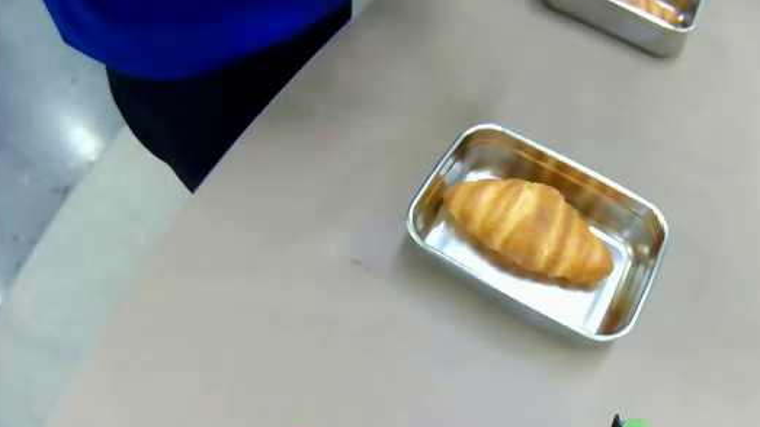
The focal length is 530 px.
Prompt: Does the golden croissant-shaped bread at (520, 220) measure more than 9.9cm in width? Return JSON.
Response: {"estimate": false}

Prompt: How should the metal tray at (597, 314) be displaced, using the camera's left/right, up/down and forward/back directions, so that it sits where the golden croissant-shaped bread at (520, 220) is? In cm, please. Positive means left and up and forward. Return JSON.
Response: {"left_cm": 6.6, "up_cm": 7.4, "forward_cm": -1.7}

